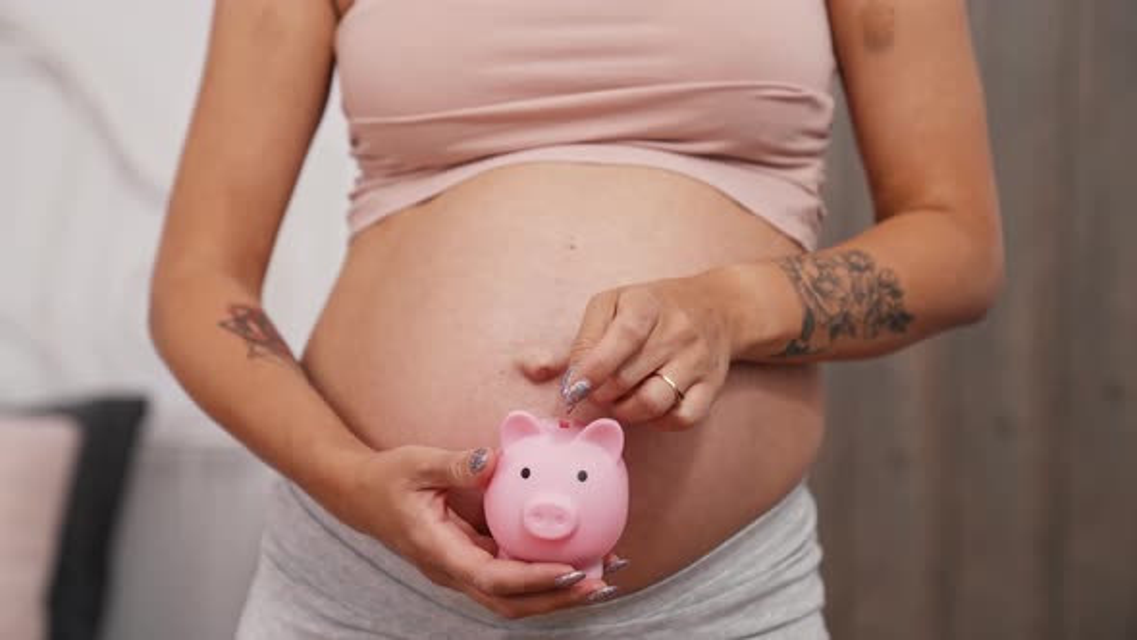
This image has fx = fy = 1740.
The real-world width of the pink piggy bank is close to 8.5 cm.
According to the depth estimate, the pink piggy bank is 103.6 cm from the camera.
